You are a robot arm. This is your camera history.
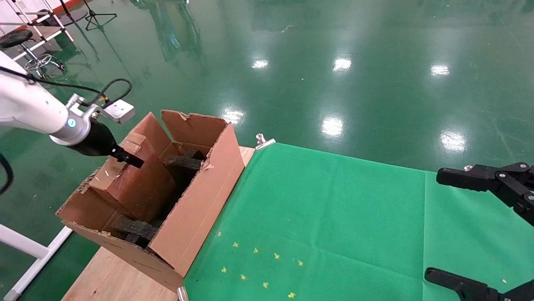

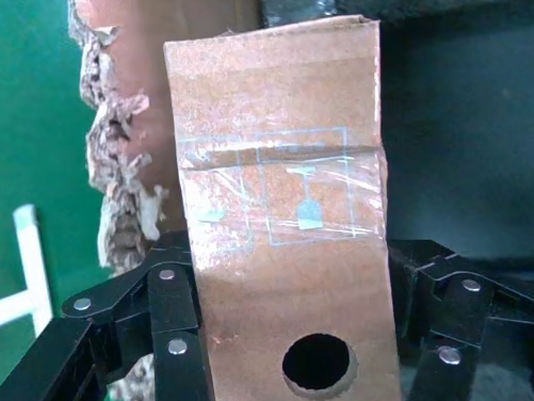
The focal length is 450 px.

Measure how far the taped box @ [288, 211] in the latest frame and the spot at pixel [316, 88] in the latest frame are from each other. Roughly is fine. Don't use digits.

thirty-three millimetres

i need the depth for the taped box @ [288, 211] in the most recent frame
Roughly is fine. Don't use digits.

one hundred twenty-two millimetres

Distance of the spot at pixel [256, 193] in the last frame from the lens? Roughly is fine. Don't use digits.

one hundred twenty-one millimetres

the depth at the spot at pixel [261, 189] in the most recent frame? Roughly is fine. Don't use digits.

one hundred twenty-one millimetres

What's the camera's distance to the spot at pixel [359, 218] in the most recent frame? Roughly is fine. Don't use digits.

one hundred twenty-three millimetres

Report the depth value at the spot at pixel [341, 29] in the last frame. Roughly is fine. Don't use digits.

one hundred fourteen millimetres

